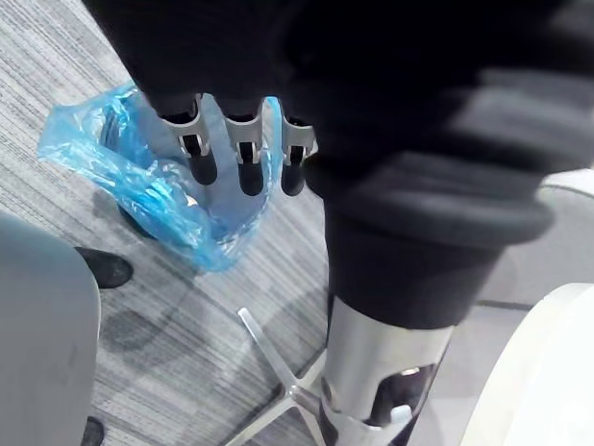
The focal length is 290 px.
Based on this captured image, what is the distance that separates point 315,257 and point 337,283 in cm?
69.0

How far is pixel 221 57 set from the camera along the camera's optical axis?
0.069m

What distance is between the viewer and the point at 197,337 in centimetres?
60.3

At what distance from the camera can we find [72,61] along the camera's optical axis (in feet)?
1.693

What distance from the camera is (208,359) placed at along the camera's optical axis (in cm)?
61.2

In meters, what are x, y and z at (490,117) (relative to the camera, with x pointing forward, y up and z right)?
(0.047, 0.017, 0.031)

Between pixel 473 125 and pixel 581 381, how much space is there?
0.237 m

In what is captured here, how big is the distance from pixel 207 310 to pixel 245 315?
8.4 cm

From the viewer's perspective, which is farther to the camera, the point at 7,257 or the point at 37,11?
the point at 37,11

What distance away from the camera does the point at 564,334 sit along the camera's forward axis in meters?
0.186

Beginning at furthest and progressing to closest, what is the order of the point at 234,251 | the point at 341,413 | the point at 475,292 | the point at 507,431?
the point at 234,251, the point at 507,431, the point at 341,413, the point at 475,292

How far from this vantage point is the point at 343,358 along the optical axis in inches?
3.38

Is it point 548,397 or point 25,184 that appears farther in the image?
point 25,184

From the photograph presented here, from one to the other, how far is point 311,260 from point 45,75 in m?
0.629

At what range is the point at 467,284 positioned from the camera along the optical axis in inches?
2.53

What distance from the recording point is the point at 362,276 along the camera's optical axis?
0.227 ft

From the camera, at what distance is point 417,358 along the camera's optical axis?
0.253 feet

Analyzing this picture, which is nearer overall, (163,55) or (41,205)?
(163,55)

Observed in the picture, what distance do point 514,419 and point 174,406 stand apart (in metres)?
0.616

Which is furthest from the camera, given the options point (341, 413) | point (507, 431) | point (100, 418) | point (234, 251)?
point (100, 418)

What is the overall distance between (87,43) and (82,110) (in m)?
0.309

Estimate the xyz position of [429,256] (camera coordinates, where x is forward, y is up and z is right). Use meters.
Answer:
(0.060, -0.007, 0.028)

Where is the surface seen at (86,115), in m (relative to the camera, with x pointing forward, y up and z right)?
(0.324, 0.116, -0.228)
